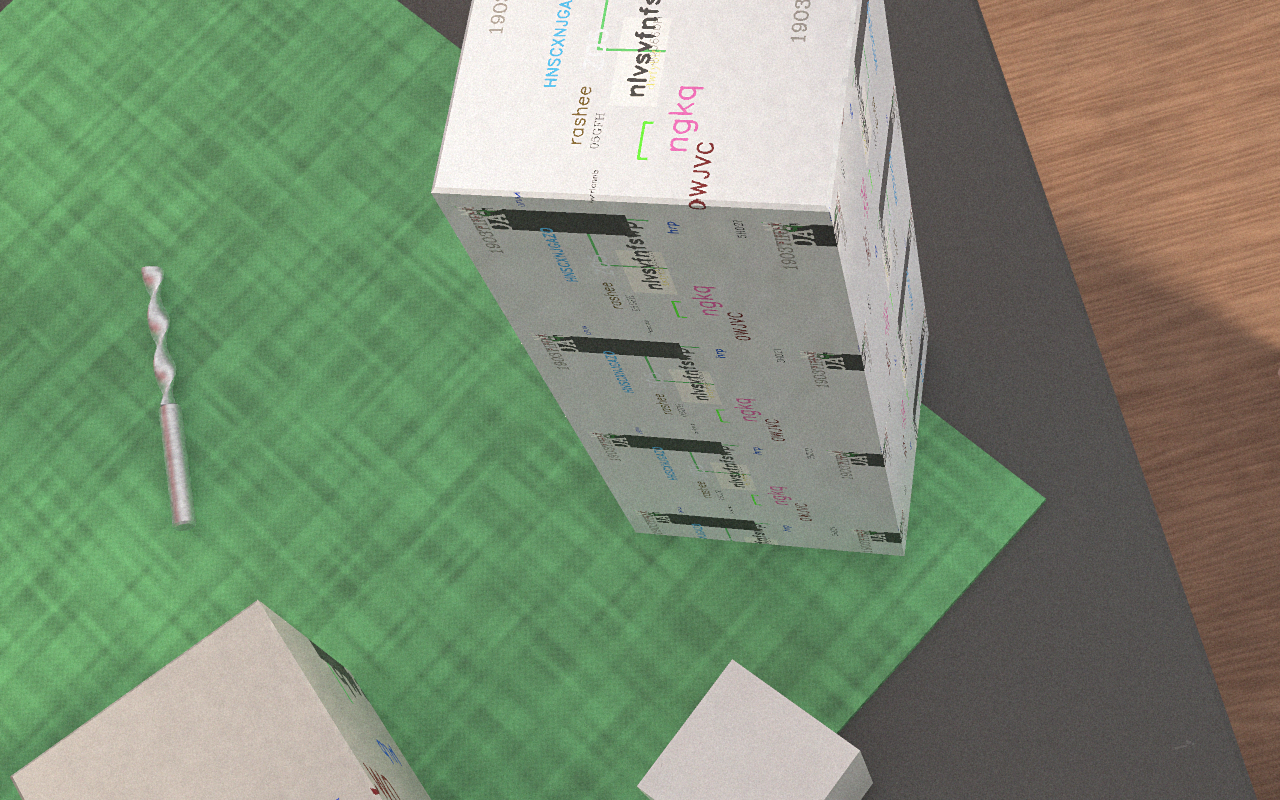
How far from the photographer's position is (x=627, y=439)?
17.98 inches

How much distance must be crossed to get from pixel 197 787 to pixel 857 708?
0.538 feet

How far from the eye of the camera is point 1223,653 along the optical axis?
1262 mm

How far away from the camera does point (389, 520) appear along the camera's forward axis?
541 millimetres

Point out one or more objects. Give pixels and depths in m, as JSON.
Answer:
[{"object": "box", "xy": [704, 253], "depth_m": 0.357}]

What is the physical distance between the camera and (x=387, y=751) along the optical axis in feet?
1.62

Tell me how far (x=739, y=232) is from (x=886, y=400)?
10.6 cm

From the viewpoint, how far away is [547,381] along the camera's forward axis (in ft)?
1.41

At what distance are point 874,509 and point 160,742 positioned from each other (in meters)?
0.18

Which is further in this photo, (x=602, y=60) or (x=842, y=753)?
(x=842, y=753)

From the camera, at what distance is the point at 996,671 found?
1.625 ft

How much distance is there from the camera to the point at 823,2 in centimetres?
34.9

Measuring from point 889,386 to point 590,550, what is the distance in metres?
0.12

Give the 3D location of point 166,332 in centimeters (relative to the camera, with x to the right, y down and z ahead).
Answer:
(-13.8, -2.0, 57.2)

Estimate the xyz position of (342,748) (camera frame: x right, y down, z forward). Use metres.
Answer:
(-0.068, 0.079, 0.445)

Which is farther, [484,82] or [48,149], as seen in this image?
[48,149]

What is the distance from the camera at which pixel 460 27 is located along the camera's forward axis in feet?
1.97

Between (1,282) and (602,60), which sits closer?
(602,60)
